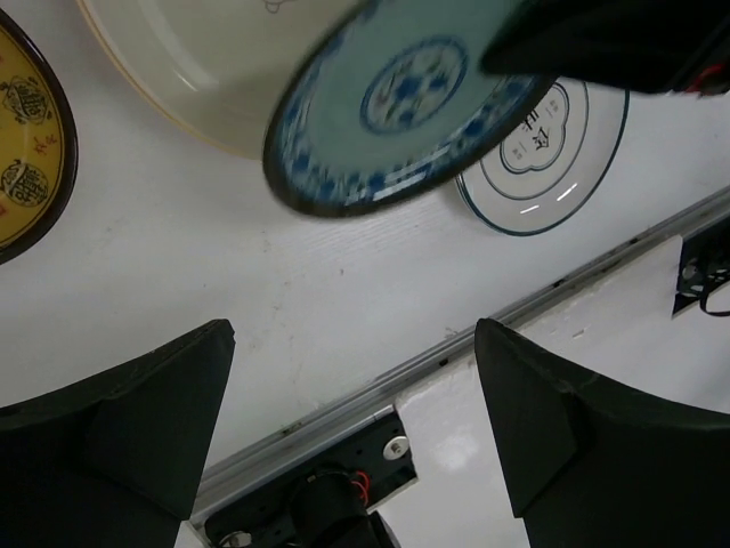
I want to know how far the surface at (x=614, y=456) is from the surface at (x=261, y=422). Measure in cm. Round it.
About 34 centimeters.
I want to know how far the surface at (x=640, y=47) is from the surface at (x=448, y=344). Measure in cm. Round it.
About 30 centimeters.
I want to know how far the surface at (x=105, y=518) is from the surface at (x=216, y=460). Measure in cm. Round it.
About 31 centimeters.
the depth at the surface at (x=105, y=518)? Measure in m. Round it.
About 0.08 meters.
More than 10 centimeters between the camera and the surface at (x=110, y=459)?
nope
